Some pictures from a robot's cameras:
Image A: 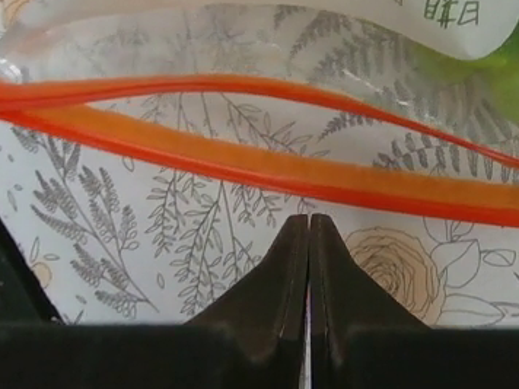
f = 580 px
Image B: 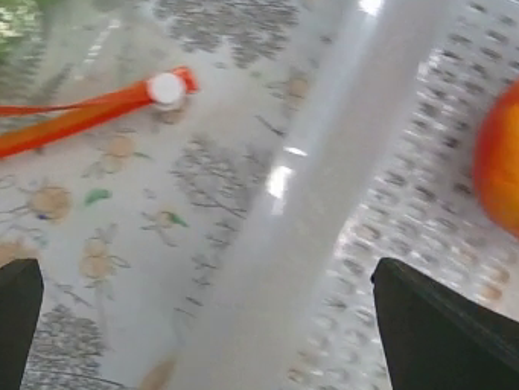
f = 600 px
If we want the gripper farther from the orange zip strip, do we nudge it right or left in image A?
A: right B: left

A

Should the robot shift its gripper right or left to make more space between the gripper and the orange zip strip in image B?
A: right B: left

A

